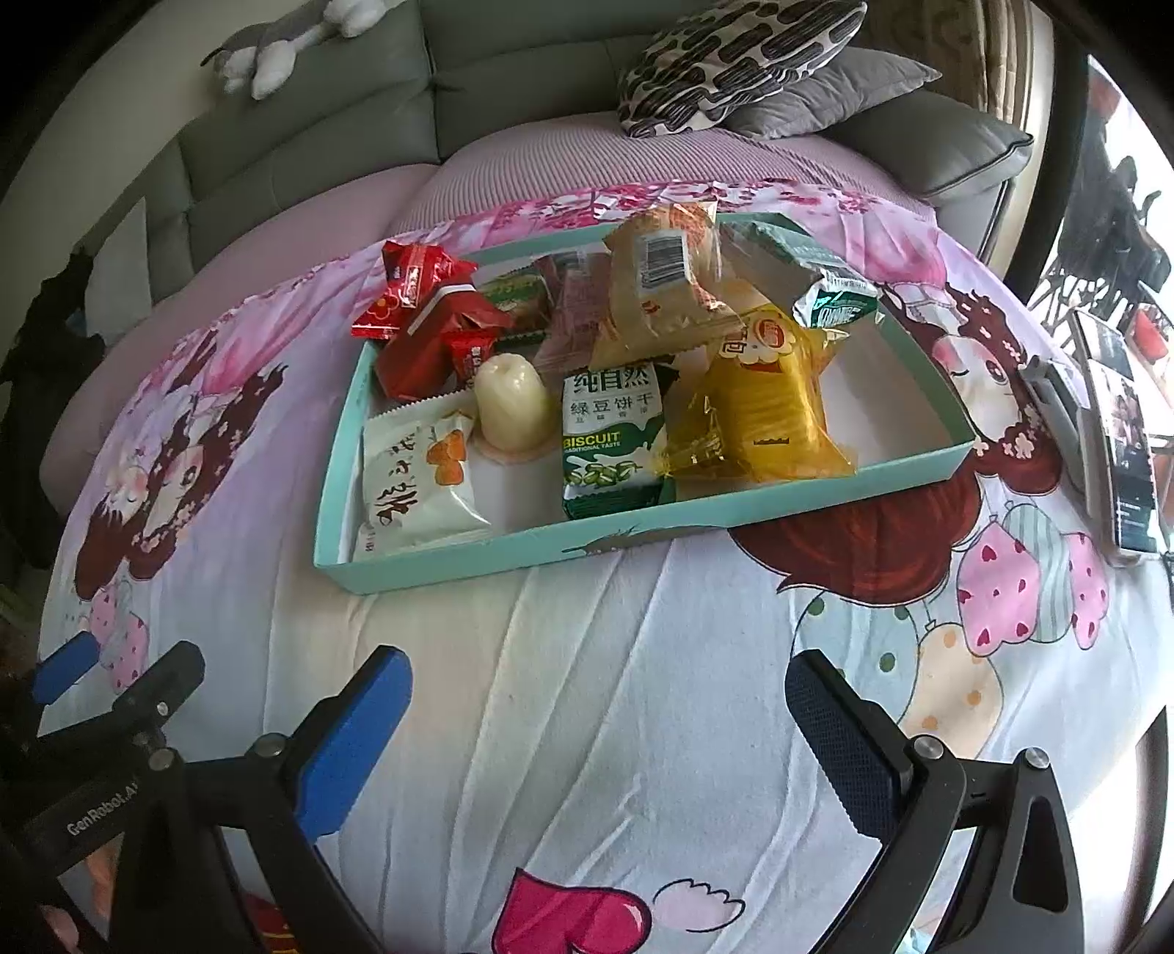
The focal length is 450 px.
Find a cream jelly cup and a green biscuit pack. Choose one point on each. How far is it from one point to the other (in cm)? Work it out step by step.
Cream jelly cup: pixel (511, 403), depth ≈ 18.4 cm
Green biscuit pack: pixel (607, 439), depth ≈ 17.1 cm
Gap across the image ≈ 4.4 cm
Depth gap = 18.4 − 17.1 = 1.3 cm
Straight-line distance = √(gap across the image² + depth gap²) = √(4.4² + 1.3²) = 4.6 cm
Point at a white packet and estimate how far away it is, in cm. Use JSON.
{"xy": [413, 481], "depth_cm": 18.1}
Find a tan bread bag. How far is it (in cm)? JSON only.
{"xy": [662, 283], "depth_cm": 15.6}
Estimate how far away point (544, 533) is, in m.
0.153
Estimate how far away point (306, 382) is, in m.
0.270
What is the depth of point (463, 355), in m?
0.208
